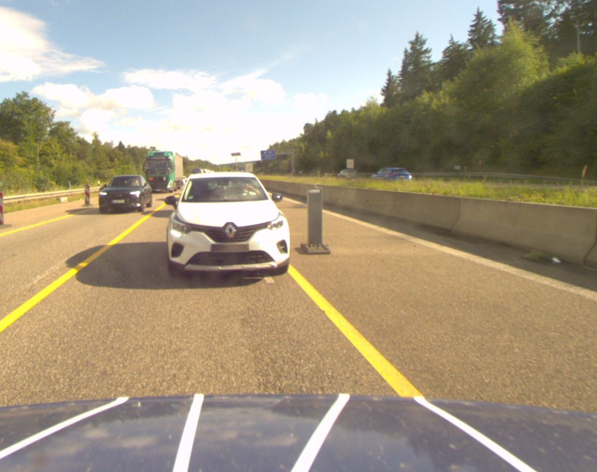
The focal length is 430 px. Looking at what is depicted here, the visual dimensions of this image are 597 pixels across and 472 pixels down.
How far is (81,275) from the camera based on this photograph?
22.5ft

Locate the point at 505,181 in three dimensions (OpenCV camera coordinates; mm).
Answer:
(15522, -4675, 38576)

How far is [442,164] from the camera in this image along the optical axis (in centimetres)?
5673

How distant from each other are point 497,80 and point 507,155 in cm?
699

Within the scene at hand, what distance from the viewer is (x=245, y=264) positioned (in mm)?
5907

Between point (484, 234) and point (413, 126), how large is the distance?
53926 millimetres

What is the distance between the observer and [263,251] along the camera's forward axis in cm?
601

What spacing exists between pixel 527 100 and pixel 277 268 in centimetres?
4301

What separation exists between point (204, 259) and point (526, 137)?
4378cm

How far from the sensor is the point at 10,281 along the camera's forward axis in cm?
639

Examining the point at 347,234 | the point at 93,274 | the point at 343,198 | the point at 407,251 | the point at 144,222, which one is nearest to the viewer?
the point at 93,274

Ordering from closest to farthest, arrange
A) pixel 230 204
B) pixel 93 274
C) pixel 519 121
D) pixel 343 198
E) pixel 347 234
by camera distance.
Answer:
pixel 93 274 → pixel 230 204 → pixel 347 234 → pixel 343 198 → pixel 519 121

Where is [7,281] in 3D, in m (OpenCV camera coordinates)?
(-4.84, 0.81, 6.36)

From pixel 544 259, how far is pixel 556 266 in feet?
1.14

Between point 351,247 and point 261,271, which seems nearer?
point 261,271

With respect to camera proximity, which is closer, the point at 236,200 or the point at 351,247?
the point at 236,200

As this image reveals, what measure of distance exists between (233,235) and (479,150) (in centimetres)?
4729

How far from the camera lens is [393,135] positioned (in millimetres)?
66005

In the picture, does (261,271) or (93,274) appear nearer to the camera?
(261,271)

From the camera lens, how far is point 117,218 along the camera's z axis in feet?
52.3

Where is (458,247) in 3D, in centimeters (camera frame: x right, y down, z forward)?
(305, 16, 990)

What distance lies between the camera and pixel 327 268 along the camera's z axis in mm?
7763

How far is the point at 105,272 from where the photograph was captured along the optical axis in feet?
23.2
